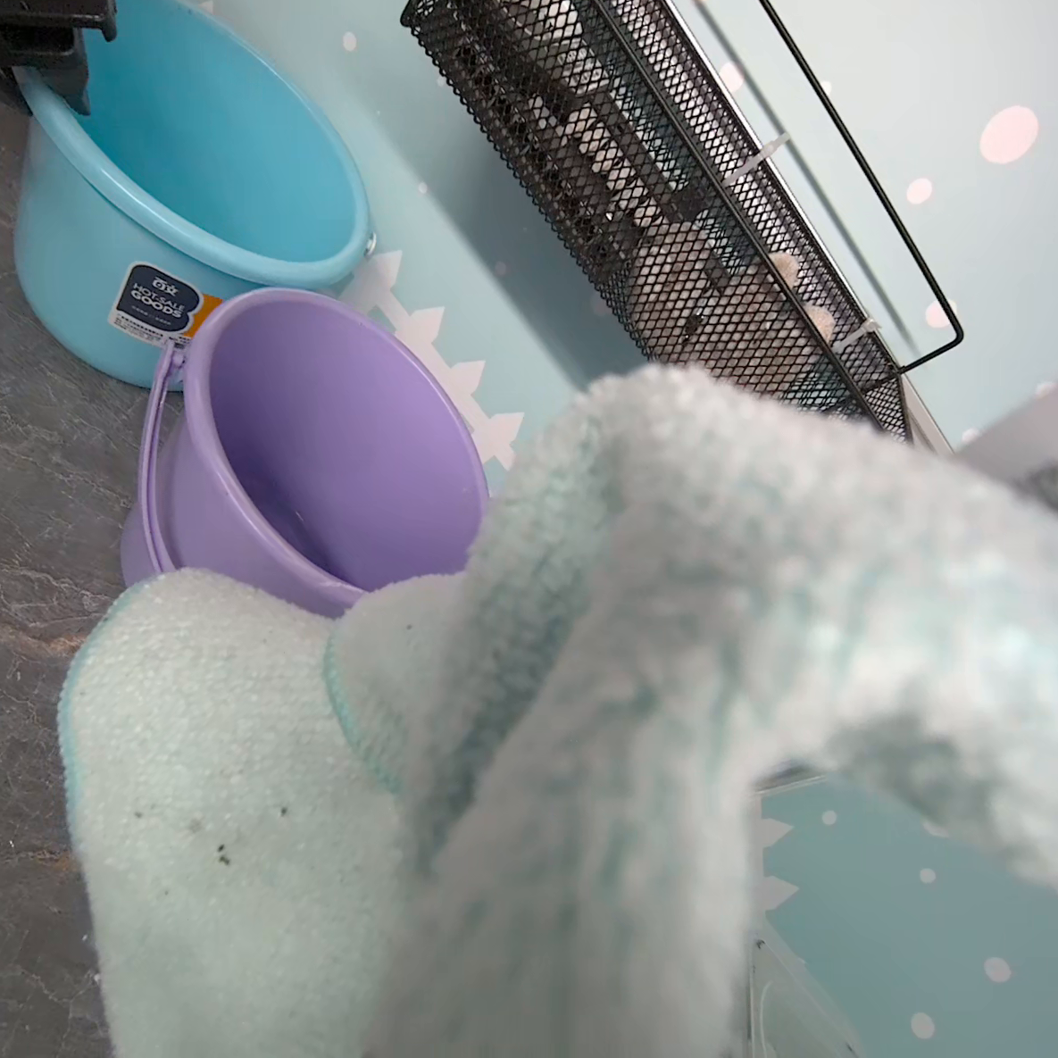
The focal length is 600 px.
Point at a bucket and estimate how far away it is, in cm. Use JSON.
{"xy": [123, 270], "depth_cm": 38.0}
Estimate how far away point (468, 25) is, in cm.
32.3
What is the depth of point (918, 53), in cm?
40.9
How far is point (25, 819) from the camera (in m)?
0.319
